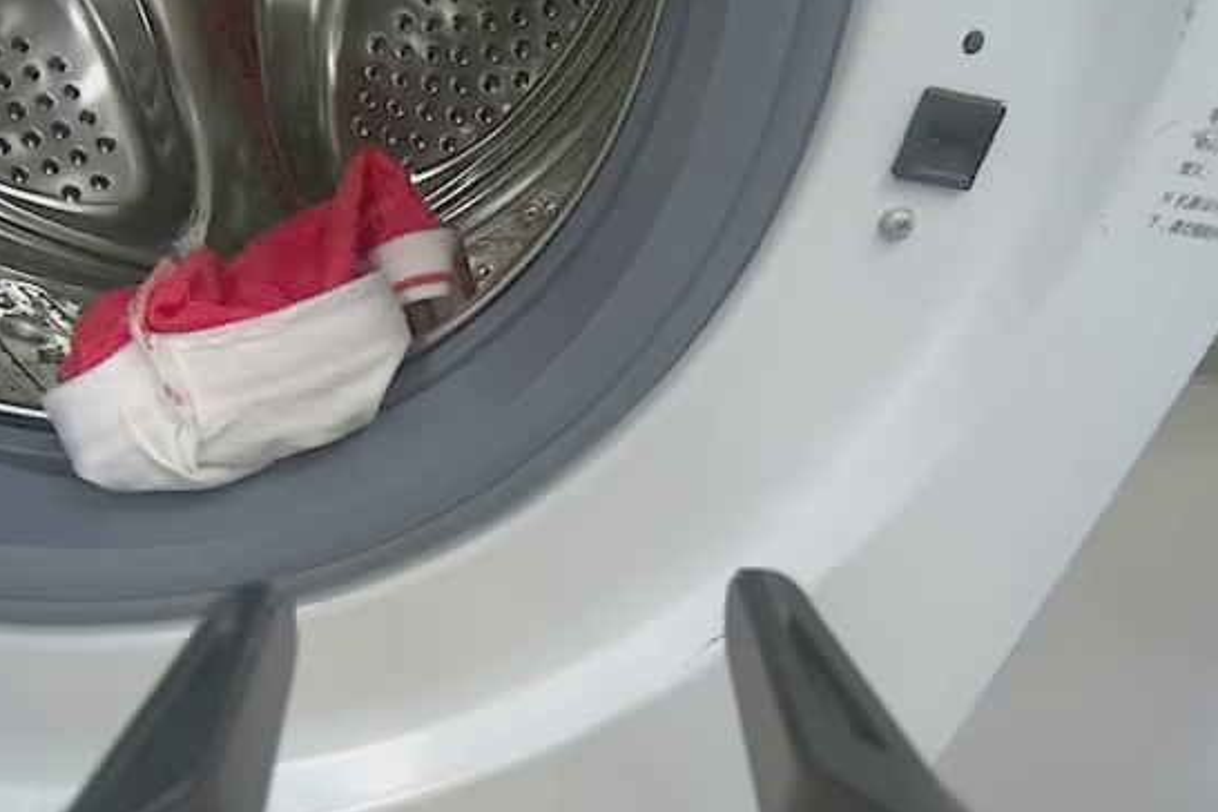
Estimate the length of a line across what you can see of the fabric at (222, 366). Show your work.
True size ~ 13.4 cm
Opposite edges: (70, 452), (451, 238)
Size in the image = sqrt((451 - 70)**2 + (452 - 238)**2) = 437 px
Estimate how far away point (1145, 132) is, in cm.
24.0
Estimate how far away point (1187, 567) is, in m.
0.95
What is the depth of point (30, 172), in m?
0.56
